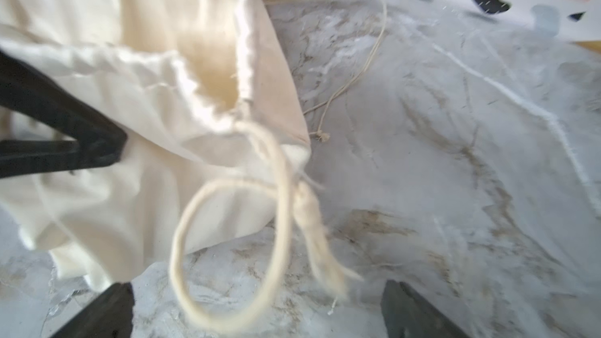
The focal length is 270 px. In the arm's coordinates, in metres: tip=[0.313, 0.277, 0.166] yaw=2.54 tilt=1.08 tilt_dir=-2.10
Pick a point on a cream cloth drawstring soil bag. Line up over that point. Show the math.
Cream cloth drawstring soil bag: pixel (120, 0)
Spot straight below the gripper: (286, 322)
Offset right in the image: about -0.033 m
Offset up in the image: about 0.064 m
Image right, in the arm's axes = (cos(yaw), sin(yaw)) = (cos(2.54), sin(2.54)) = (-0.824, 0.566)
Image up, in the arm's axes = (-sin(yaw), cos(yaw)) = (-0.566, -0.824)
Move = offset right * image right + offset up * image up = -0.033 * (-0.824, 0.566) + 0.064 * (-0.566, -0.824) = (-0.009, -0.071) m
Goal = tip + move = (0.313, 0.277) + (-0.009, -0.071) = (0.304, 0.206) m
Length of the move = sqrt((-0.009)^2 + (-0.071)^2) = 0.072 m
Lined up before the move (within 0.02 m)? 0.072 >= 0.02, so no
